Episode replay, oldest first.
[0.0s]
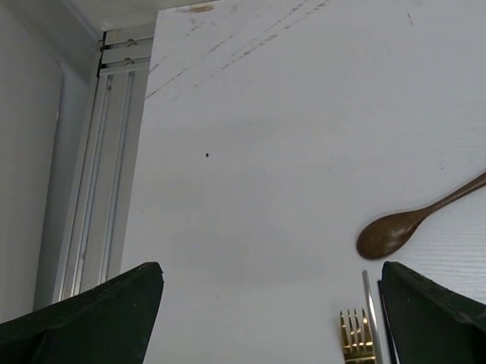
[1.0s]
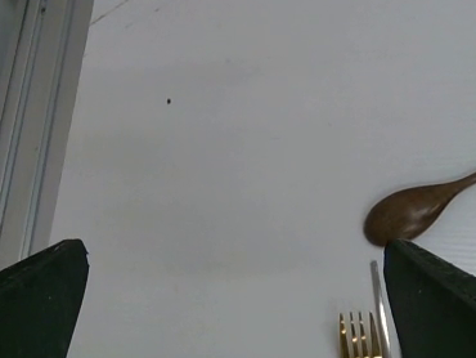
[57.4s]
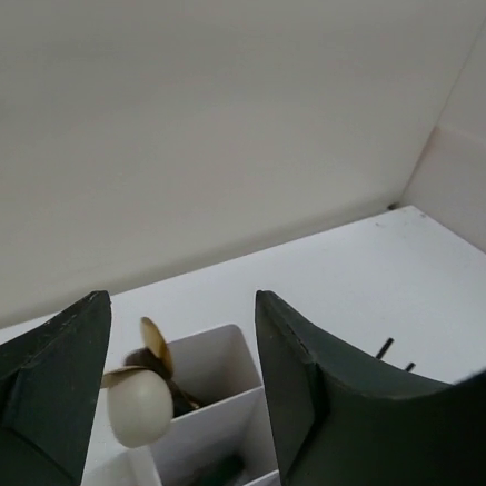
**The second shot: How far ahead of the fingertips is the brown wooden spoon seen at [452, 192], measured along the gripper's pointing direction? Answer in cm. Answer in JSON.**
{"result_cm": 12.2}

